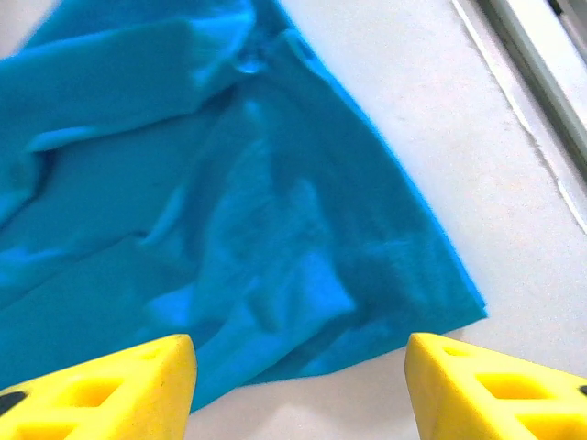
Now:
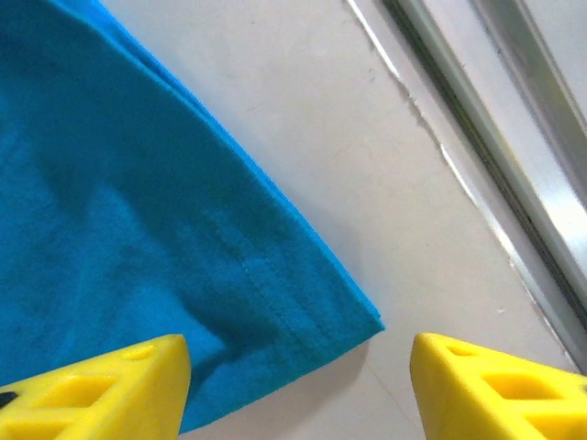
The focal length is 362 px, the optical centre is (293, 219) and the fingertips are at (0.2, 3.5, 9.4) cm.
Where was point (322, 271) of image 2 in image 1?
[441, 259]
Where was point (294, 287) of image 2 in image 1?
[417, 267]
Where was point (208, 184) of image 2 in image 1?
[372, 183]
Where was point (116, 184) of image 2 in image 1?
[312, 177]
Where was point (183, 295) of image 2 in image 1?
[338, 262]
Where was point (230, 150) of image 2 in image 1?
[392, 162]
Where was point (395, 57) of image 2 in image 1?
[529, 116]
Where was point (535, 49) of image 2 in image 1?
out of view
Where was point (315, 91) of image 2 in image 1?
[463, 133]
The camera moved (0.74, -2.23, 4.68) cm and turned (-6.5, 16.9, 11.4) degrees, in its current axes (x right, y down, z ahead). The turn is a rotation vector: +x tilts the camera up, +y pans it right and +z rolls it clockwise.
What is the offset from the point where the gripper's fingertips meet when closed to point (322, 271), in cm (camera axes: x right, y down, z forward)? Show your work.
Match in image 1: (441, 259)
Lens distortion: small
Corrected for the turn = (441, 259) rotated by (6.5, -16.9, -11.4) degrees = (328, 199)
Shift in y = 199 − 271 = -72 px
Pixels from centre = 199 − 219 = -20 px
Depth = (focal length × move down − pixels from centre × move ahead) / shift = (362 × (-2.23) − (-20) × 4.68) / (-72) = (-807.26 − (-93.6)) / (-72) = -713.66 / (-72) = 9.9 cm
Right of the camera = (x − centre x) × depth / focal length = (322 − 293) × 9.9 / 362 = 0.8 cm
Down from the camera = (y − centre y) × depth / focal length = (271 − 219) × 9.9 / 362 = 1.4 cm
From the fingertips = (right, down, depth) − fingertips = (0.8, 1.4, 9.9) − (0.2, 3.5, 9.4) = (0.6, -2.1, 0.5) cm
If I closed now, would that point be between the fingertips? maybe
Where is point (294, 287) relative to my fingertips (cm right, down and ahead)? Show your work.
Match in image 1: (417, 267)
Lens distortion: small
Corrected for the turn = (417, 267) rotated by (6.5, -16.9, -11.4) degrees = (308, 211)
Shift in y = 211 − 287 = -76 px
Pixels from centre = 211 − 219 = -8 px
Depth = (focal length × move down − pixels from centre × move ahead) / shift = (362 × (-2.23) − (-8) × 4.68) / (-76) = (-807.26 − (-37.44)) / (-76) = -769.82 / (-76) = 10.1 cm
Right of the camera = (x − centre x) × depth / focal length = (294 − 293) × 10.1 / 362 = 0.0 cm
Down from the camera = (y − centre y) × depth / focal length = (287 − 219) × 10.1 / 362 = 1.9 cm
From the fingertips = (right, down, depth) − fingertips = (0.0, 1.9, 10.1) − (0.2, 3.5, 9.4) = (-0.2, -1.6, 0.7) cm
If I closed now, would that point be between the fingertips? maybe
